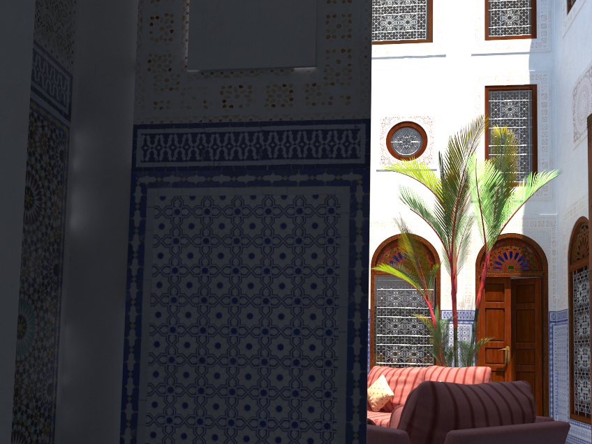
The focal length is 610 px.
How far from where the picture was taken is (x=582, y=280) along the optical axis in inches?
204

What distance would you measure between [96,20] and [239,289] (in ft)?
2.11

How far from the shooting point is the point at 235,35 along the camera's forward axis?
1.27 meters

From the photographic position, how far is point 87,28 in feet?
4.40

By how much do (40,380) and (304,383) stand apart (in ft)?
1.61

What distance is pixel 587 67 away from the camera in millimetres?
5059

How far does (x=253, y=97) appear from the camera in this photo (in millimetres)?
1247

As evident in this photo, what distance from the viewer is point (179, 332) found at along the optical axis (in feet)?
3.81

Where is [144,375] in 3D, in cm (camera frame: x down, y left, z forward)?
(30, 29, 115)

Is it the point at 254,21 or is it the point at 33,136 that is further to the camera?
the point at 254,21

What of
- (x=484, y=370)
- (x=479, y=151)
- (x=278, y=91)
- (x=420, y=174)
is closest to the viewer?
(x=278, y=91)

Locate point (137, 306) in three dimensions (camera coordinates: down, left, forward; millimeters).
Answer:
(164, 310, 1184)

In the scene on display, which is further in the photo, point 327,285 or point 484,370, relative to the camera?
point 484,370

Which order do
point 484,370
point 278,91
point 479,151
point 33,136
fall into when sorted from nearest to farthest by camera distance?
point 33,136 < point 278,91 < point 484,370 < point 479,151

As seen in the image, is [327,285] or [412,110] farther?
[412,110]

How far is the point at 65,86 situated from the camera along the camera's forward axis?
1274mm

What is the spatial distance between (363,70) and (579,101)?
15.0 feet

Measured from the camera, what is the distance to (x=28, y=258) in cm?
110

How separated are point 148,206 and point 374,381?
150 inches

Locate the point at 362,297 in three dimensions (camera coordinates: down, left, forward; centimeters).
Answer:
(14, -12, 114)

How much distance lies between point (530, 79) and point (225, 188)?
17.9ft

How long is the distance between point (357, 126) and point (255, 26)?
287 mm

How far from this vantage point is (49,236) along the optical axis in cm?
118
